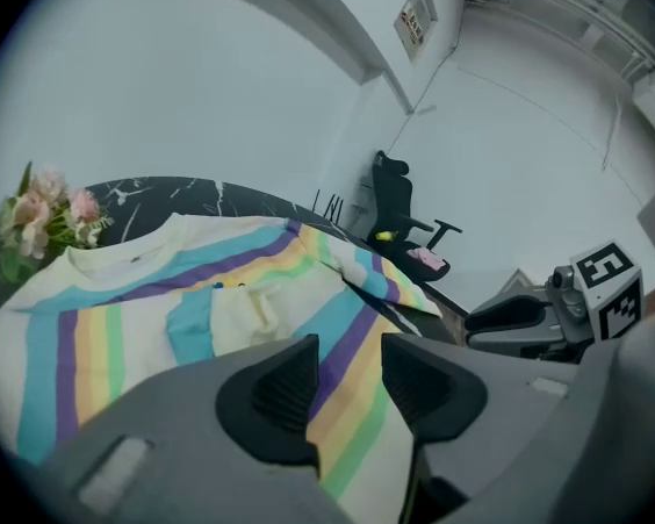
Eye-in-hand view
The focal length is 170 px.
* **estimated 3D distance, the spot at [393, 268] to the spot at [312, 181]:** 979 mm
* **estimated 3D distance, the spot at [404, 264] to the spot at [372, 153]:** 906 mm
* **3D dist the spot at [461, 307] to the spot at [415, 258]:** 1059 mm
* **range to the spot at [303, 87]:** 606 mm
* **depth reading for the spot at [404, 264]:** 1079 mm
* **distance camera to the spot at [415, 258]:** 1057 mm
